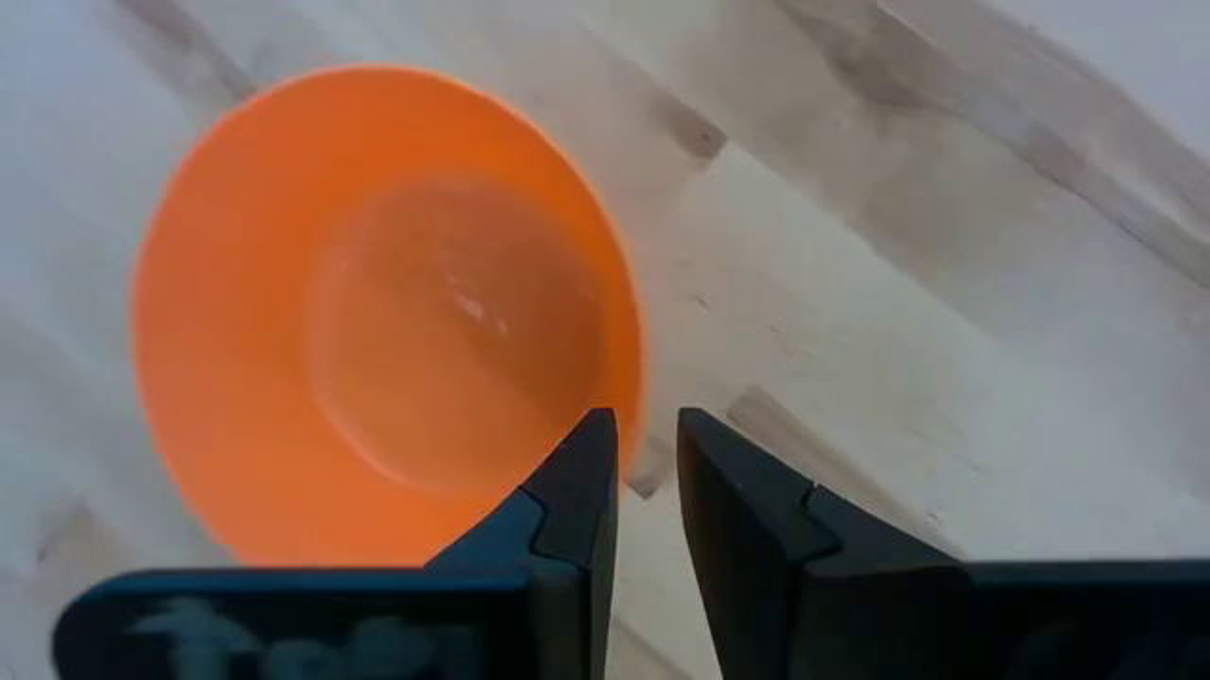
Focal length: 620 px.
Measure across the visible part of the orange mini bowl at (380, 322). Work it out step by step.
Real size ~ 11.5 cm
Edges: (148, 418), (601, 208)
Size in the image = sqrt((601 - 148)**2 + (418 - 208)**2) = 499 px
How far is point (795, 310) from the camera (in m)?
0.15
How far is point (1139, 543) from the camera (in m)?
0.14
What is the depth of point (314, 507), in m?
0.16
